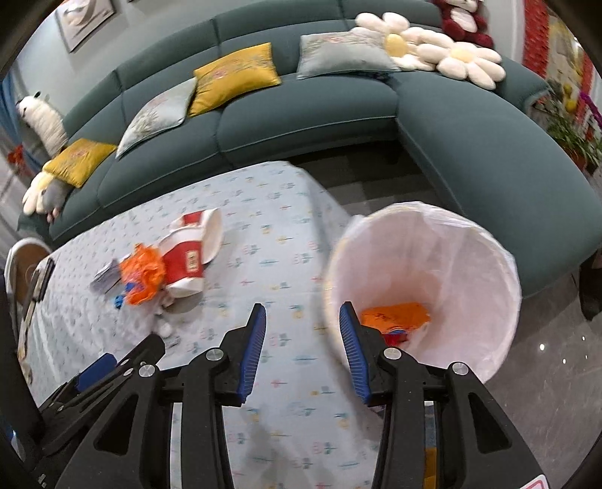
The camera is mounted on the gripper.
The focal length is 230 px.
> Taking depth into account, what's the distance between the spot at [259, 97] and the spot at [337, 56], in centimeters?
38.2
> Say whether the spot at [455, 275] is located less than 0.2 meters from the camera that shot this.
Nope.
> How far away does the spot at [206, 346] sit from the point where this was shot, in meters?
0.265
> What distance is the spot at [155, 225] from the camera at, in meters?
0.415
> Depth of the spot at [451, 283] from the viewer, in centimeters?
33.0
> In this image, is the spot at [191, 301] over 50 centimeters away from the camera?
Nope.
